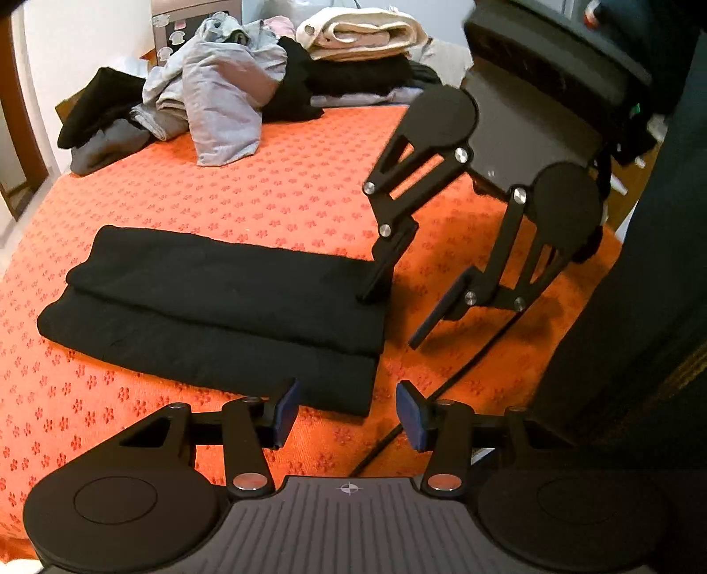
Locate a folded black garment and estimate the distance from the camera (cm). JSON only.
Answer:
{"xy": [212, 304], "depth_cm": 21.4}

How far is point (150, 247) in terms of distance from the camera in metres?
0.243

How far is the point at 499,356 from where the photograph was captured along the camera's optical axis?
213mm

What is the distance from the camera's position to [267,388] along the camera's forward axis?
18.2cm

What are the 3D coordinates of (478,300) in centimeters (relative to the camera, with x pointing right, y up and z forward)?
(6.8, 0.2, 16.7)

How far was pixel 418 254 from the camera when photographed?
27.6 centimetres

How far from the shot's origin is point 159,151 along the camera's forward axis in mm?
411

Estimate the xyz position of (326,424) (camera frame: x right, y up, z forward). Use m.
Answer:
(-0.014, -0.069, 0.178)

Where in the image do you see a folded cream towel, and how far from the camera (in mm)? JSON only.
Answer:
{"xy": [363, 35], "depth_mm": 441}

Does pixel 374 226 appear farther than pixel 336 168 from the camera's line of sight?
No

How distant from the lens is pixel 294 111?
462 mm

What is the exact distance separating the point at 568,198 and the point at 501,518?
156mm

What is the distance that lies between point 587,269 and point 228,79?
19.97 inches

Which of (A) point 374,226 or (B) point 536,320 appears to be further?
(A) point 374,226

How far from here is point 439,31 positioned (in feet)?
3.479

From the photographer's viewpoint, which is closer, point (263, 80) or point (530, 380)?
point (530, 380)

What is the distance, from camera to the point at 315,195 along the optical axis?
0.330 meters

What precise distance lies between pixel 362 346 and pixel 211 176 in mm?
298

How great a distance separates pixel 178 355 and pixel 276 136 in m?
0.374
